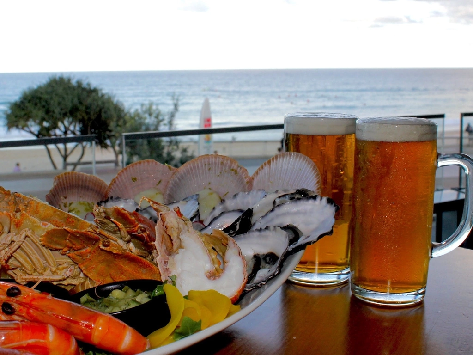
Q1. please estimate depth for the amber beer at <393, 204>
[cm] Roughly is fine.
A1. Depth: 52 centimeters.

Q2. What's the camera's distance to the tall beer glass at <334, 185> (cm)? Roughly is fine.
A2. Approximately 58 centimeters.

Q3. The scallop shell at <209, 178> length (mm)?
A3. It's about 78 millimeters long.

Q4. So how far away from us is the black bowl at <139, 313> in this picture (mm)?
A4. That's 452 millimeters.

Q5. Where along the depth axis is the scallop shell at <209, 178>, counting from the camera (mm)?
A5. It's 643 millimeters away.

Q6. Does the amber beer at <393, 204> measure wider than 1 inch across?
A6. Yes

